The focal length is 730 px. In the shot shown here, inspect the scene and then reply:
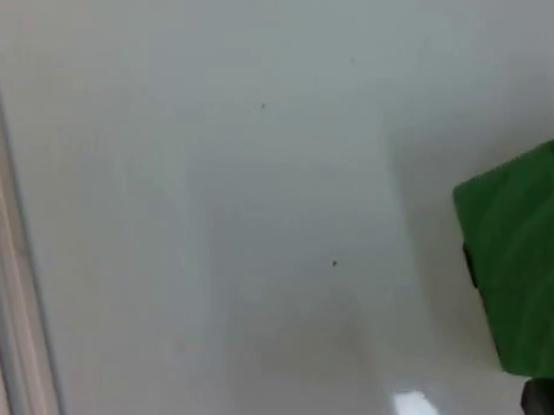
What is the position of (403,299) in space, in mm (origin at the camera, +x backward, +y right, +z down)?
(-185, 33, 24)

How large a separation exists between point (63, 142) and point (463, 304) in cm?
10.9

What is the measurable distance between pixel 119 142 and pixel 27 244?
0.033 metres

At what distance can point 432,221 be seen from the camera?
19.1 cm

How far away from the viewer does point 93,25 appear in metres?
0.189

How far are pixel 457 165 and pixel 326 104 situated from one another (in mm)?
39

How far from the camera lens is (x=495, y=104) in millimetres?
201

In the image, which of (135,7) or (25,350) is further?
(135,7)

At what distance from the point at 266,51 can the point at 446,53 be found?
0.164 feet

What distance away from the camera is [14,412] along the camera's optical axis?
16.7 cm

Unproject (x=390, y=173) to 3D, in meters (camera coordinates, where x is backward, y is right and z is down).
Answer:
(-0.192, 0.030, -0.009)

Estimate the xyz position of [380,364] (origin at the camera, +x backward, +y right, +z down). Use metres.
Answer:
(-0.181, 0.026, 0.039)

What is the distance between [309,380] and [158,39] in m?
0.095

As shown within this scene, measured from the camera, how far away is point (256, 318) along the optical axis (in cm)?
17.9

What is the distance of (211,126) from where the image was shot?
18.8cm

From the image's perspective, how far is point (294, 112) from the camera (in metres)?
0.192

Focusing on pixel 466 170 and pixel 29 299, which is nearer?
pixel 29 299

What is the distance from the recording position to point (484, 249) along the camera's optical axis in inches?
7.22

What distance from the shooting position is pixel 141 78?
7.40 inches

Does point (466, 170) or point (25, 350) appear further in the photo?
point (466, 170)

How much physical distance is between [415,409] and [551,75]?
10.0cm
